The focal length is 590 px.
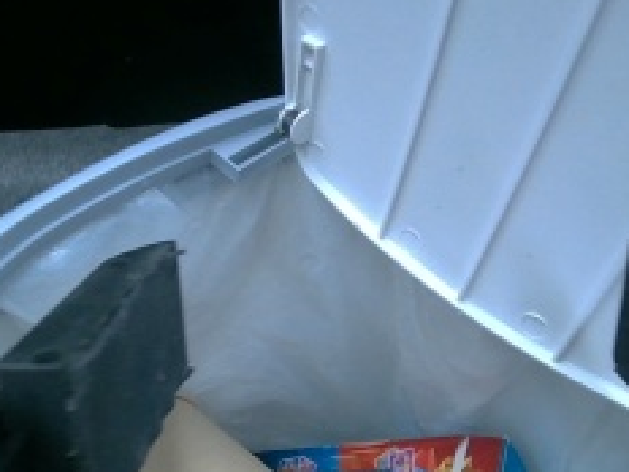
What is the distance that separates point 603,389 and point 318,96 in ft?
0.393

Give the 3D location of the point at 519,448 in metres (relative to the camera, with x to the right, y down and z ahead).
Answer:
(0.083, 0.086, 0.234)

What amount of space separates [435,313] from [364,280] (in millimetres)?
31

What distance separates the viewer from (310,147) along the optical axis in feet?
0.656

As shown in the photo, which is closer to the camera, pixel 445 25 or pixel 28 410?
pixel 28 410

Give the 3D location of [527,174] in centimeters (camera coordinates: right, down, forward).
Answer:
(5.5, -1.6, 14.8)

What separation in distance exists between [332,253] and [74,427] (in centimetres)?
17.3

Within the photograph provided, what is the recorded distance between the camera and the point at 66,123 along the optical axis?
4.176 feet

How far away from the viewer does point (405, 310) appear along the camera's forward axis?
23.7 cm

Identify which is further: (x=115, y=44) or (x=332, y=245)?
(x=115, y=44)

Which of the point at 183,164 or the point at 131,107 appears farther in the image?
the point at 131,107

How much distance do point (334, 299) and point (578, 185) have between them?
12.8cm

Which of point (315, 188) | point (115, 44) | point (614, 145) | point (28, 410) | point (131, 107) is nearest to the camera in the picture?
point (28, 410)

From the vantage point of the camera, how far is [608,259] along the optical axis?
142 mm

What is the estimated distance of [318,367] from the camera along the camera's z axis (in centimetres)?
26.9

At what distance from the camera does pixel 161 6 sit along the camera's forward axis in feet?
3.669

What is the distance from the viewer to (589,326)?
15.5cm

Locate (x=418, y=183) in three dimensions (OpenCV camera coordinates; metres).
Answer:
(0.031, -0.016, 0.175)

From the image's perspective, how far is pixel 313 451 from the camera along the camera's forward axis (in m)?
0.275

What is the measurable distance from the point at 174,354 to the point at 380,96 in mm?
107

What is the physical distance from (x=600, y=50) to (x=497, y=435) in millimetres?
169

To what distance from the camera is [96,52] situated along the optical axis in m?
1.164

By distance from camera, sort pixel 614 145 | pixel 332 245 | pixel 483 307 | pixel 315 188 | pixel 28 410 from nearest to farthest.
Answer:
1. pixel 28 410
2. pixel 614 145
3. pixel 483 307
4. pixel 315 188
5. pixel 332 245
